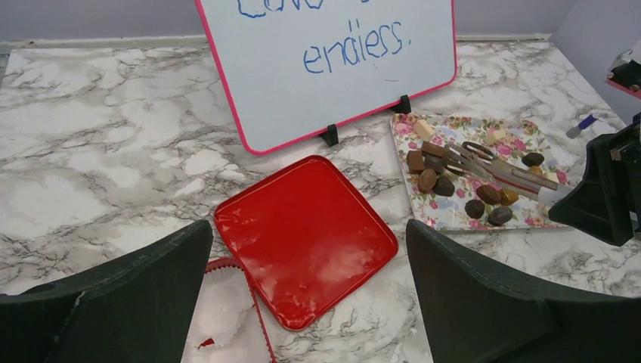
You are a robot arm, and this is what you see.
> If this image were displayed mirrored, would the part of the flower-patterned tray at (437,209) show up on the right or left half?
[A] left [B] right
A
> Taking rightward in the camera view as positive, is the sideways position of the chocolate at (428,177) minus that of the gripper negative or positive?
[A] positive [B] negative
A
